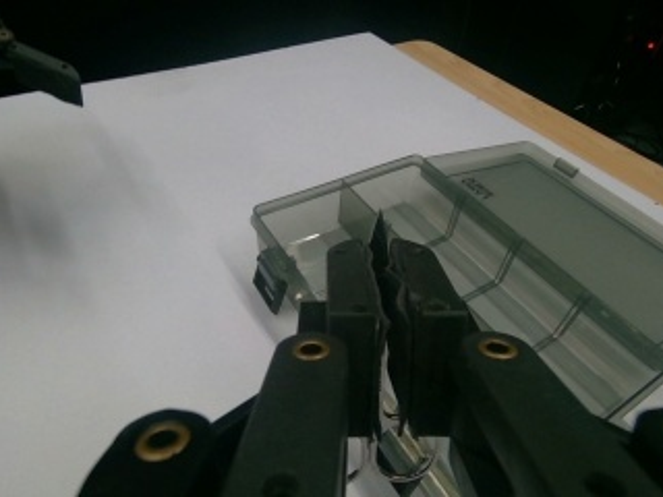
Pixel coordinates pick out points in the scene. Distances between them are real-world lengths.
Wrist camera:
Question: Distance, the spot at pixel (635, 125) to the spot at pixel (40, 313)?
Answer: Roughly 206.1 cm.

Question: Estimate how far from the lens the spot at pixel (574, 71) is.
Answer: Roughly 140.4 cm.

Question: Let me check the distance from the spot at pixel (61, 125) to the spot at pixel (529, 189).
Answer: Roughly 40.2 cm.

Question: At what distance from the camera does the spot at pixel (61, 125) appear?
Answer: Roughly 39.3 cm.

